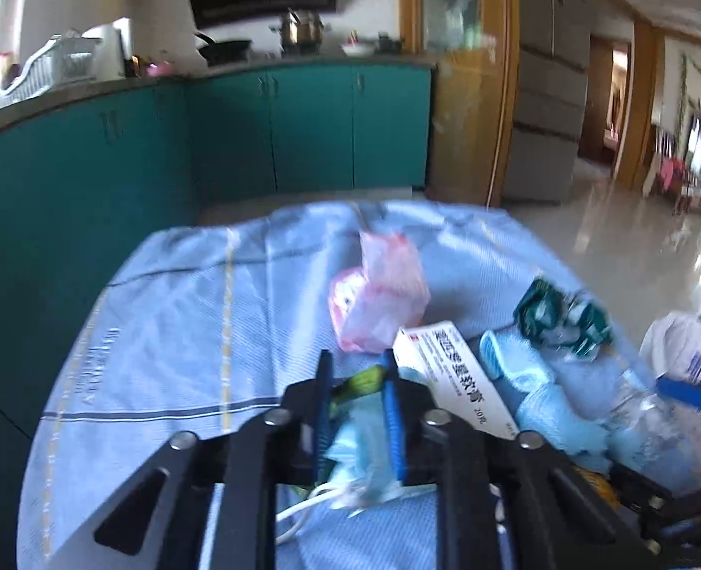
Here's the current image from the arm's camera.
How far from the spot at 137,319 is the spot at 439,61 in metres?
Best guess: 1.70 m.

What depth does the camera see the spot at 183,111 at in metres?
Around 1.15 m.

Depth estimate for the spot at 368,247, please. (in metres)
The spot at 368,247 sits about 0.20 m away.

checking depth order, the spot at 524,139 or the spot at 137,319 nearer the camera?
It looks like the spot at 137,319 is nearer.

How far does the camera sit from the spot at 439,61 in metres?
The spot at 439,61 sits about 1.25 m away.

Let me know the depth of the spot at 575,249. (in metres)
Approximately 1.32 m.

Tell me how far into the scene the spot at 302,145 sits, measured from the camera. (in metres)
Its depth is about 1.45 m.

